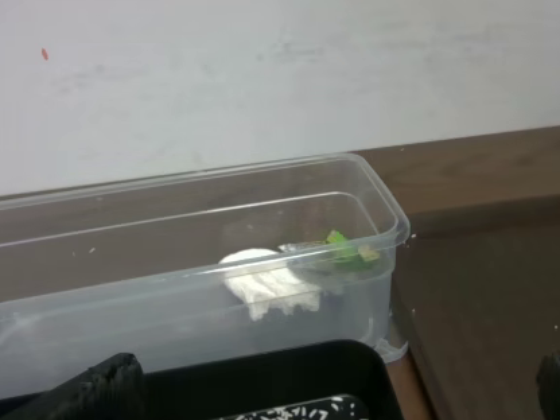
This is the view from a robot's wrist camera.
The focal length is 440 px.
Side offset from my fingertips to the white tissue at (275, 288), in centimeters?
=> 3.8 centimeters to the left
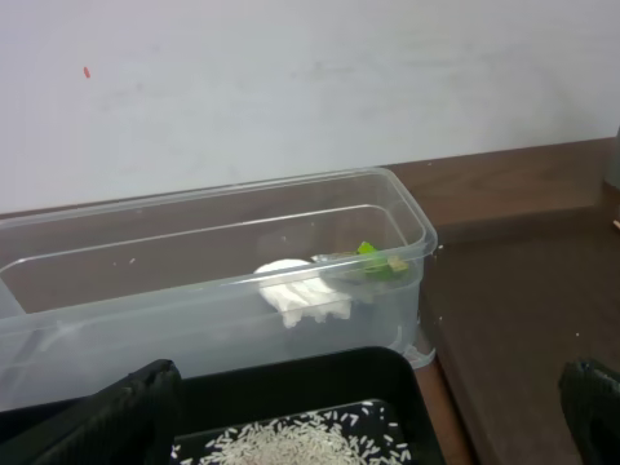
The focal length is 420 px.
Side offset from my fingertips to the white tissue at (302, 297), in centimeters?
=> 4.1 centimeters to the left
